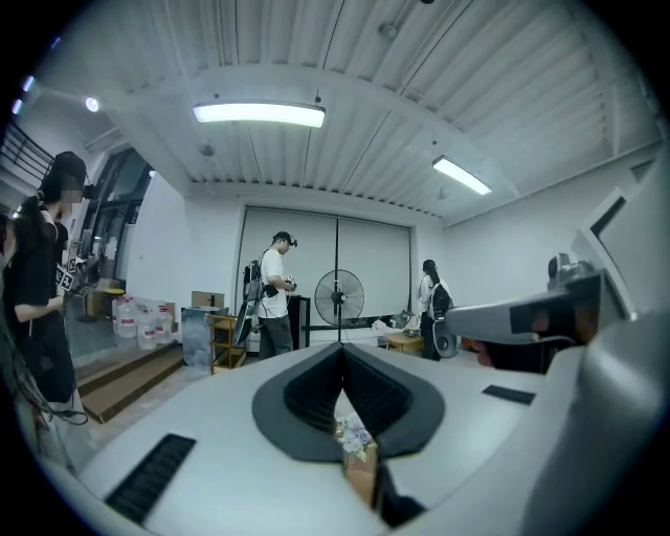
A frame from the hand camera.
<question>1 meter: is the surface at 407,194 farther than that from the camera? Return a boolean.</question>
<answer>true</answer>
<question>Tell me the distance between the camera and the surface at 429,197.</question>
<answer>~2.55 meters</answer>
<question>I need the actual distance from the surface at 407,194 to the surface at 243,265, not the on-screen one.</question>
<answer>~3.06 meters</answer>
<question>Where along the depth axis is the surface at 325,283, counting from the camera?</question>
<answer>~2.02 meters</answer>
